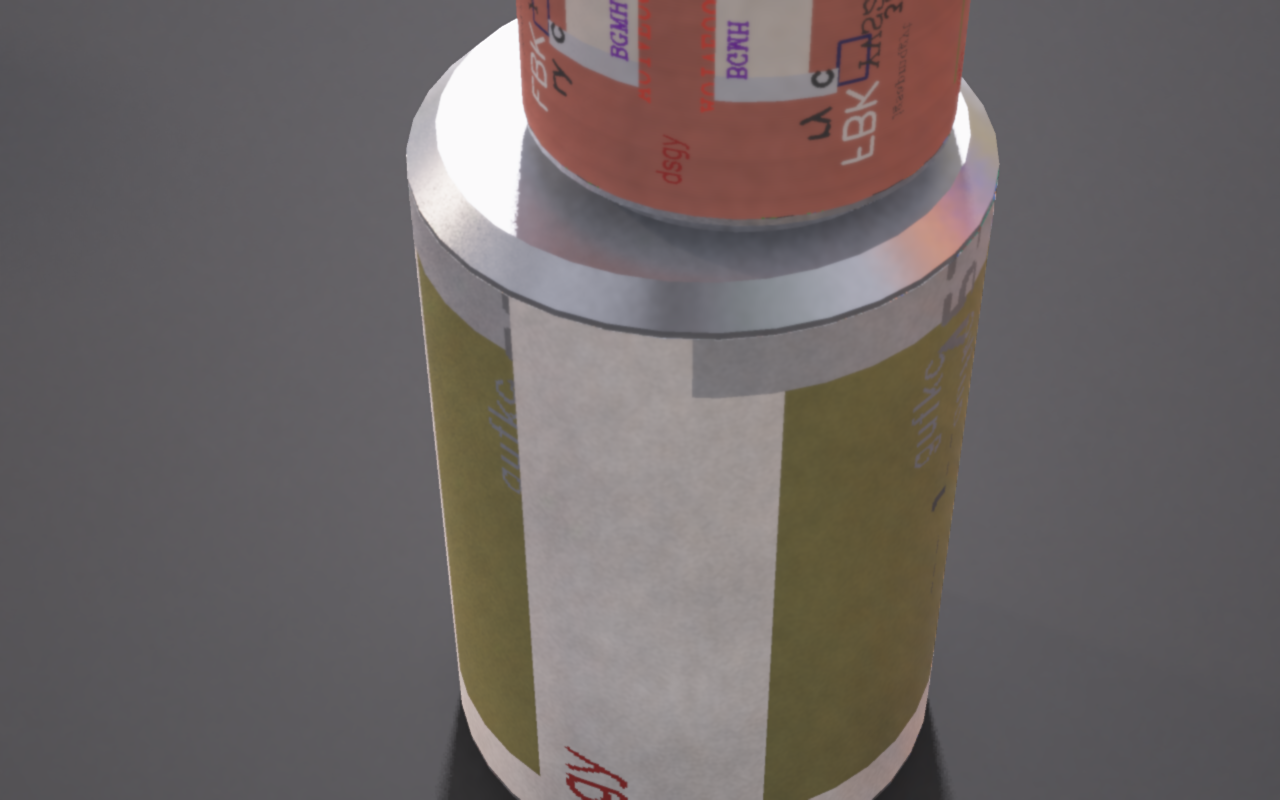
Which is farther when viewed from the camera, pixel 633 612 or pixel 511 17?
pixel 511 17

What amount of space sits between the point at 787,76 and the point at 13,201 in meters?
0.254

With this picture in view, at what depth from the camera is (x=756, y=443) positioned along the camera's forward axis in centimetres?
24.2

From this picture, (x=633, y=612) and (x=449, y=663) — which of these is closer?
(x=633, y=612)

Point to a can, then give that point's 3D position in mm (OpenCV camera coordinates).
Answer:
(690, 462), at (6, 7, 243)

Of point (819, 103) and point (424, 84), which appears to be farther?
point (424, 84)

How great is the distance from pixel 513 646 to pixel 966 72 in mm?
225

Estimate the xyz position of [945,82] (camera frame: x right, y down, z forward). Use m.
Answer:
(0.035, -0.036, 0.233)

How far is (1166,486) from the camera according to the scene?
36.1 centimetres

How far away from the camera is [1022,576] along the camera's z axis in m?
0.345

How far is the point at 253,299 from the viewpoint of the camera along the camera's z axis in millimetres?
401

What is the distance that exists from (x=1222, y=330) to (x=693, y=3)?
210 mm

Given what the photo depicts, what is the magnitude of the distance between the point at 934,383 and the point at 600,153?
53 millimetres

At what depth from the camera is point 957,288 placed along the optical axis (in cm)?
24.6

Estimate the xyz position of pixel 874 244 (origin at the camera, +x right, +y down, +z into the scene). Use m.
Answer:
(0.027, -0.018, 0.235)

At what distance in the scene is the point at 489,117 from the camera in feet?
0.834

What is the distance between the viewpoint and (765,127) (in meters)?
0.222

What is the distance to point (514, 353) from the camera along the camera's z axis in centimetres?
24.2
